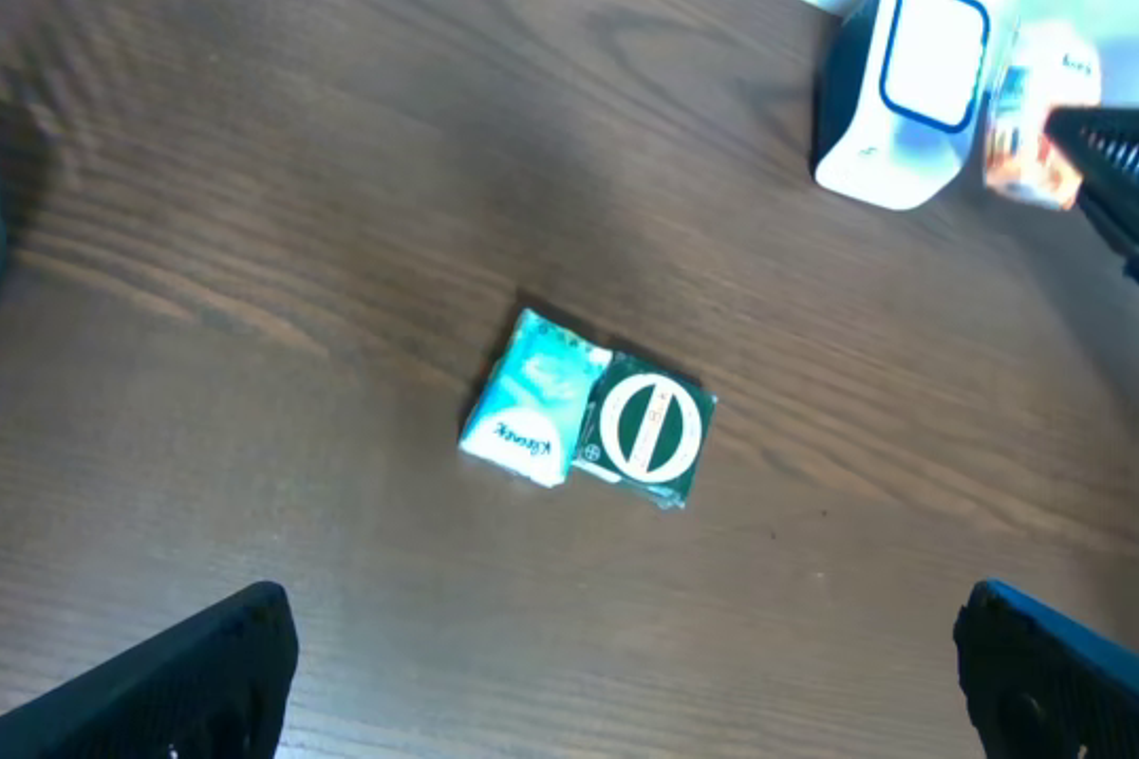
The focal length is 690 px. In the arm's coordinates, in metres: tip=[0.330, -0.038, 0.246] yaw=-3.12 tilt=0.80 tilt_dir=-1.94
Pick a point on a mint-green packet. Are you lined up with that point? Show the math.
Mint-green packet: pixel (523, 430)
Where the gripper would land if it went straight down: (420, 583)
Offset right in the picture ~ 0.039 m
Offset up in the picture ~ 0.070 m
Picture right, in the arm's axes = (cos(yaw), sin(yaw)) = (cos(-3.12), sin(-3.12)) = (-1.000, -0.022)
Picture up, in the arm's axes = (-sin(yaw), cos(yaw)) = (0.022, -1.000)
Move = offset right * picture right + offset up * picture up = 0.039 * (-1.000, -0.022) + 0.070 * (0.022, -1.000) = (-0.037, -0.071) m
Target = tip + move = (0.330, -0.038) + (-0.037, -0.071) = (0.293, -0.109) m
Distance to move = sqrt((-0.037)**2 + (-0.071)**2) = 0.080 m
Lined up (within 0.02 m)? 0.080 >= 0.02, so no
